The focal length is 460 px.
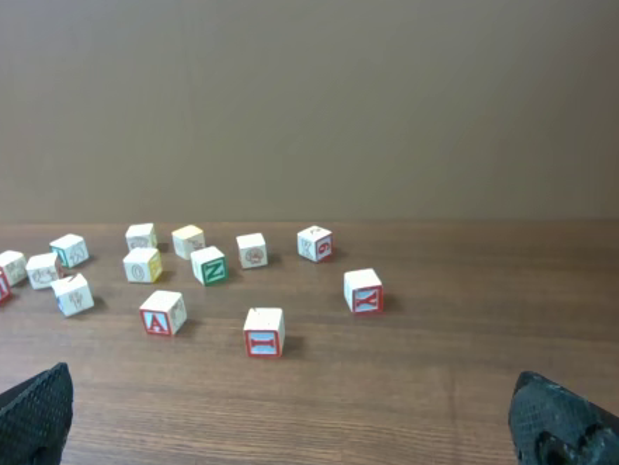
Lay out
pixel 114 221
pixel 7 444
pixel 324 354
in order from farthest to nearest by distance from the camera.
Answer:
pixel 114 221, pixel 324 354, pixel 7 444

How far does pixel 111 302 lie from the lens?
47.5cm

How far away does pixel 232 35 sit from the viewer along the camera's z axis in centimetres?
53.8

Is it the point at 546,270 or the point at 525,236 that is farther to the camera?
the point at 525,236

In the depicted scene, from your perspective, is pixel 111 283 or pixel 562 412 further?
pixel 111 283

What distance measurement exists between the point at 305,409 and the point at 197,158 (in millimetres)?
393

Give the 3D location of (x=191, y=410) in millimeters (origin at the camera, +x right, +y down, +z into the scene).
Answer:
(-88, 132, 335)

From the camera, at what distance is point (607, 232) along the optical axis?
551 millimetres

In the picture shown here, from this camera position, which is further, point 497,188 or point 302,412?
point 497,188

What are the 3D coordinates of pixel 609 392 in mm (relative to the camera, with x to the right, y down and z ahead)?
(214, 114, 333)

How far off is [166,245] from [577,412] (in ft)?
1.846

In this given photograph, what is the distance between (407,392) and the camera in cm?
34.3

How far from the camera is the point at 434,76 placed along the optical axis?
53.4cm

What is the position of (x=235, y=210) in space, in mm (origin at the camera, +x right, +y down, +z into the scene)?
(-106, -32, 643)

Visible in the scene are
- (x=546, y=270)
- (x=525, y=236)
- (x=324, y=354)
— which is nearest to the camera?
(x=324, y=354)

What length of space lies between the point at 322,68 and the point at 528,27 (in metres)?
0.230

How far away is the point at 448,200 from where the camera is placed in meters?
0.600

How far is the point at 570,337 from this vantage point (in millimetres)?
387

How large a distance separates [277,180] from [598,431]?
0.560 meters

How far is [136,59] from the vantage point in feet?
1.846

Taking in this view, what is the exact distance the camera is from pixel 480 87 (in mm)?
534

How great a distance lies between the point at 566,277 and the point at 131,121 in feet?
1.813

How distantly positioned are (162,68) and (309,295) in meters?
0.344
